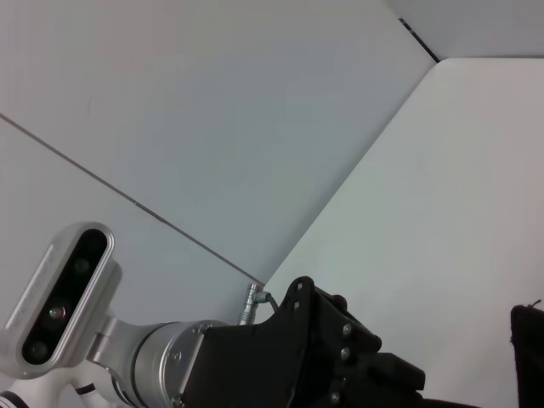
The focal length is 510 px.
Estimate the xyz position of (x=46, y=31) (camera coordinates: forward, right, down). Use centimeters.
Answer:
(57.3, -25.5, -19.2)

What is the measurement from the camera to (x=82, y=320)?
0.279m

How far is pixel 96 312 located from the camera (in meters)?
0.293

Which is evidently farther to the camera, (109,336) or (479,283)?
(479,283)

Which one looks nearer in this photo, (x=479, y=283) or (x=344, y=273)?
(x=479, y=283)

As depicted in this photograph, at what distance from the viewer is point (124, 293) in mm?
683

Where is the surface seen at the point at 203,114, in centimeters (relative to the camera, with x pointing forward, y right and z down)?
(66.1, -9.5, -11.7)

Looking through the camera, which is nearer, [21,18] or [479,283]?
[479,283]

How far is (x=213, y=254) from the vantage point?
0.717m

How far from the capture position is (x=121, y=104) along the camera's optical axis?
622 mm

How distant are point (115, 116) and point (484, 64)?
454 millimetres

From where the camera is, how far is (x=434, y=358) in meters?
0.441

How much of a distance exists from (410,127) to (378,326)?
0.286 m

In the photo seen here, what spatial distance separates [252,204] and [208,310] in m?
0.165

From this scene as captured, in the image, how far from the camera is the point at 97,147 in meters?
0.625

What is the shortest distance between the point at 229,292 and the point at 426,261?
319 mm

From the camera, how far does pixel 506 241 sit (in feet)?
1.489
